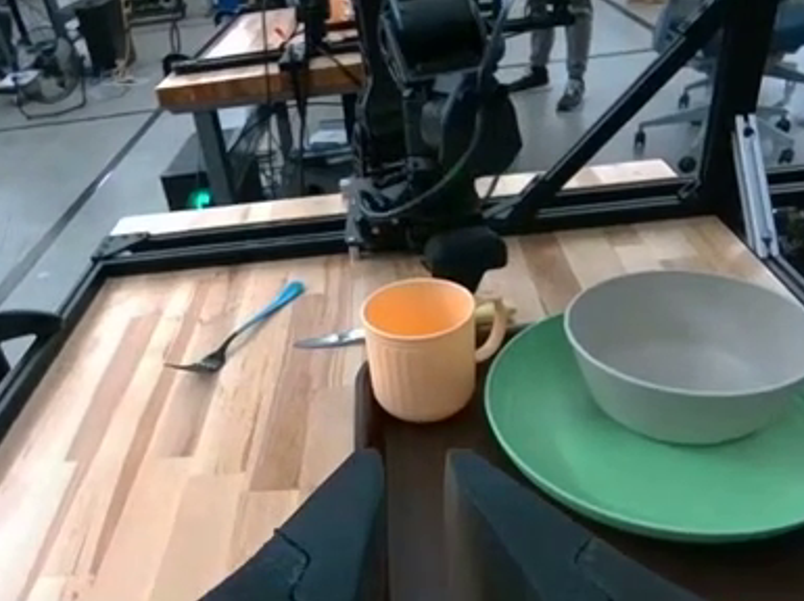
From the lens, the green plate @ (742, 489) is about 44 centimetres away.
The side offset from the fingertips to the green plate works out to 24 centimetres right.
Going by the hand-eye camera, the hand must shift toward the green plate down.
